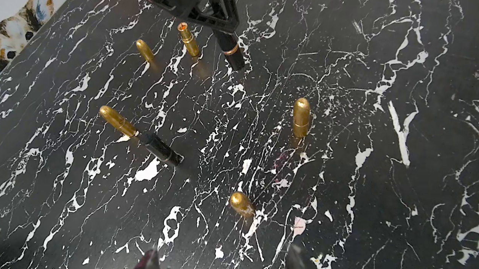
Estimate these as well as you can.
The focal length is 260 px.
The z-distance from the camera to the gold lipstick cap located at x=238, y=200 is 25.5 centimetres.
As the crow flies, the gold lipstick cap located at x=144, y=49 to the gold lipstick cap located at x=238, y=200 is 31.7 centimetres.
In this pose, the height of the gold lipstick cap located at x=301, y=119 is 7.0 centimetres.
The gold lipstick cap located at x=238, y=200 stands 7.1 centimetres high.
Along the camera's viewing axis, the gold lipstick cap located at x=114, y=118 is 36.4 centimetres out.
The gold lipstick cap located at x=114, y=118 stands 6.9 centimetres high.
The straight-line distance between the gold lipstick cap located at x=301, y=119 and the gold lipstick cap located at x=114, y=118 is 25.5 centimetres.
